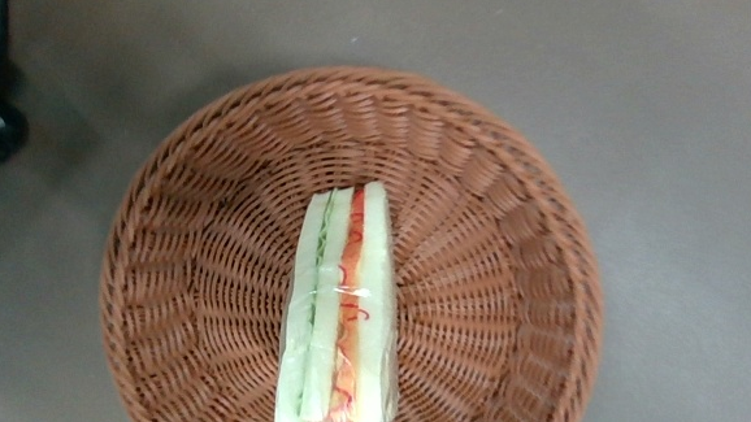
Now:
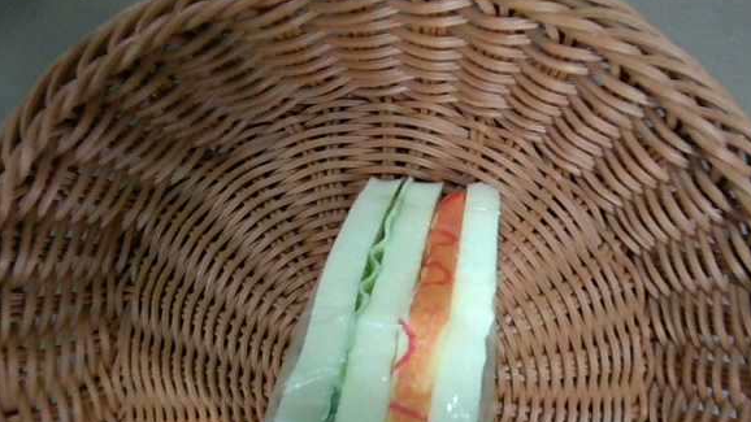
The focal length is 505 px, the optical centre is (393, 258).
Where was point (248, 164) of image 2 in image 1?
[245, 203]
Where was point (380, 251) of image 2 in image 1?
[324, 233]
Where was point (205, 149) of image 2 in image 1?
[219, 201]
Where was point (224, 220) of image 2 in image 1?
[240, 239]
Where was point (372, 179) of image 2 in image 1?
[315, 195]
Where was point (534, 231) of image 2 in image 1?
[417, 199]
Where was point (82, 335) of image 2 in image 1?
[177, 324]
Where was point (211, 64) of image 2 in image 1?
[211, 157]
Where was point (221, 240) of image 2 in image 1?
[242, 252]
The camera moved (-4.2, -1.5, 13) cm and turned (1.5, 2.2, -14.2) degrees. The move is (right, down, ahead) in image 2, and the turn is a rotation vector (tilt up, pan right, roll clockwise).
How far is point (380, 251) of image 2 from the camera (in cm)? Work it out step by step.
In image 1: (324, 233)
Lens distortion: small
Corrected for the turn = (324, 233) rotated by (-1.5, -2.2, 14.2) degrees = (311, 227)
Parallax in x = 311 - 380 = -69 px
Pixels from centre = 311 - 393 = -82 px
Depth = (focal length · move right - pixels from centre · move ahead) / parallax = (505 · (-4.2) - (-82) · 13) / (-69) = (-2121 - (-1066)) / (-69) = -1055 / (-69) = 15.3 cm
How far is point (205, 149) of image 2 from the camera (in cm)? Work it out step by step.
In image 1: (219, 201)
Lens distortion: small
Corrected for the turn = (219, 201) rotated by (-1.5, -2.2, 14.2) degrees = (216, 170)
Parallax in y = 170 - 149 = 21 px
Pixels from centre = 170 - 258 = -88 px
Depth = (focal length · move down - pixels from centre · move ahead) / parallax = (505 · (-1.5) - (-88) · 13) / 21 = (-757.5 - (-1144)) / 21 = 386.5 / 21 = 18.4 cm
